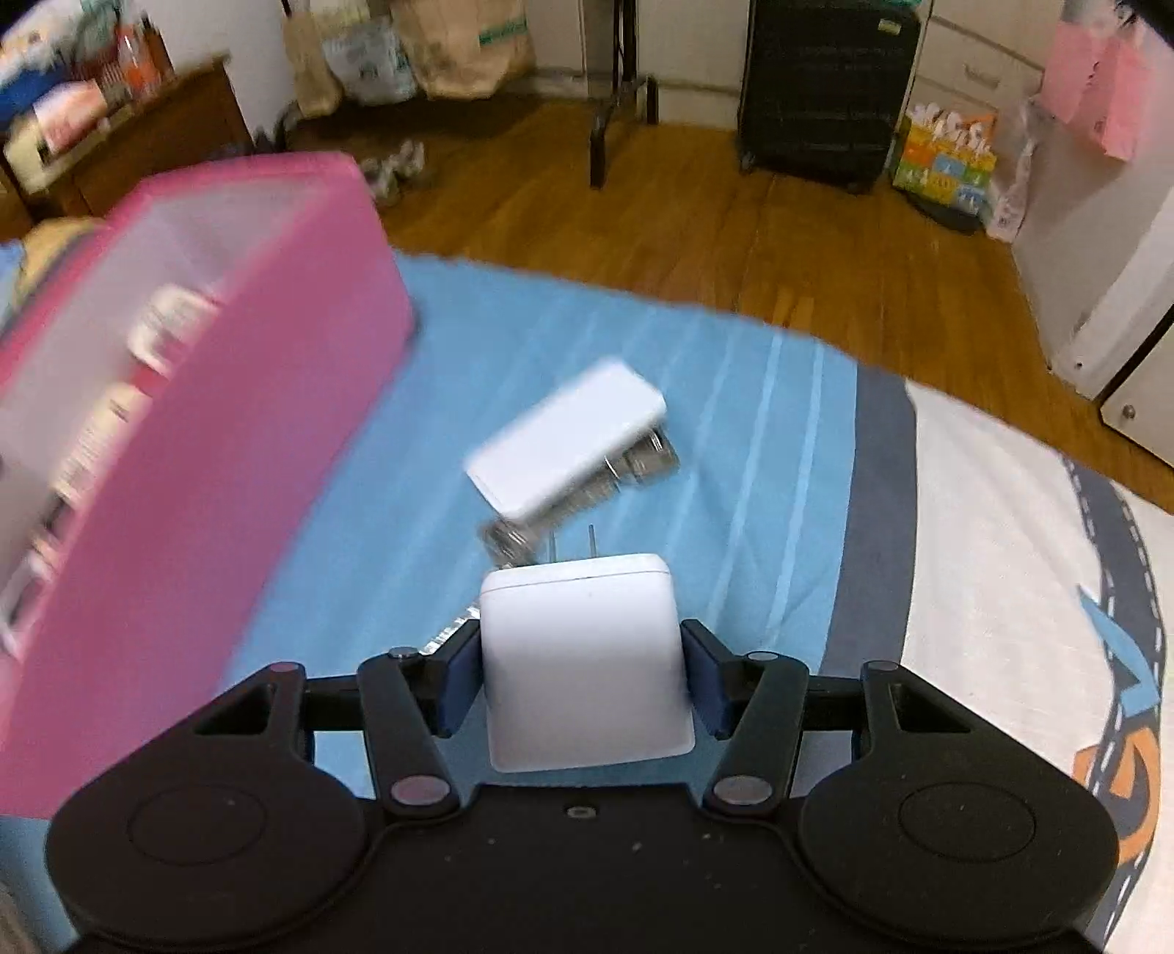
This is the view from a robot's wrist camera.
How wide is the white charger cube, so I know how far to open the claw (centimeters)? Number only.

4.7

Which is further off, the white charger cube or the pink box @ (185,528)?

pink box

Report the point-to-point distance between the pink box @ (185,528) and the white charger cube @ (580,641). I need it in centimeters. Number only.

14.8

